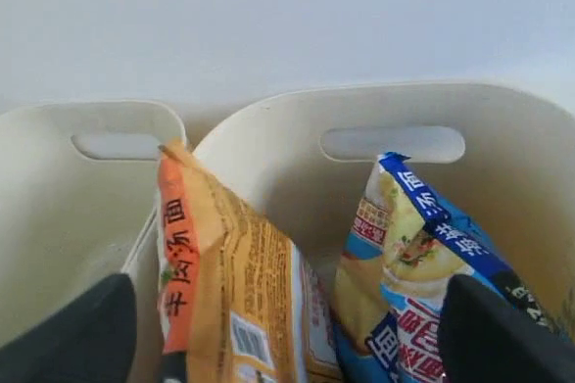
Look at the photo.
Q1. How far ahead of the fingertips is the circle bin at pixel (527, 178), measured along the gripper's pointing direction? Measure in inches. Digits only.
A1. 4.2

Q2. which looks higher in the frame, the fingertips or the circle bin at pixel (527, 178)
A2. the circle bin at pixel (527, 178)

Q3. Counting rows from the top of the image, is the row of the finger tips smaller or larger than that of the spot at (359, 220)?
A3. larger

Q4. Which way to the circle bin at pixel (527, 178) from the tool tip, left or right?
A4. right

